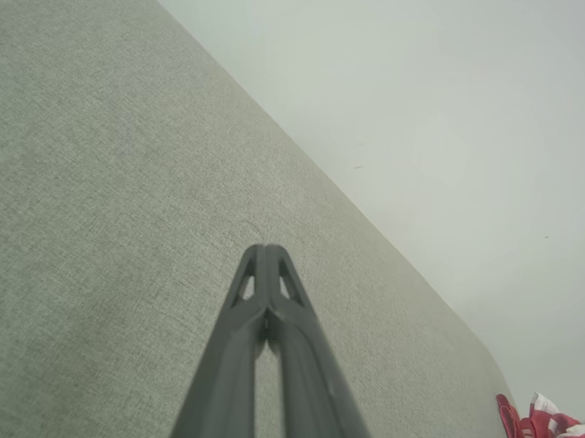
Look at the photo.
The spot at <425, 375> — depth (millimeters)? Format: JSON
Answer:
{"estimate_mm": 347}
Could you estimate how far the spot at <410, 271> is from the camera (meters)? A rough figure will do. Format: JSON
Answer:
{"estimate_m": 0.51}
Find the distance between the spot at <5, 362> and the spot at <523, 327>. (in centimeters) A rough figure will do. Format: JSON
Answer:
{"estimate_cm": 109}
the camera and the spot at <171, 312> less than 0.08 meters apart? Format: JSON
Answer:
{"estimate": false}
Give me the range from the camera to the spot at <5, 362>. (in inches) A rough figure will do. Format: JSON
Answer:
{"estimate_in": 4}
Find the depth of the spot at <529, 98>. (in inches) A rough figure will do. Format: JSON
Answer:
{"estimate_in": 24}
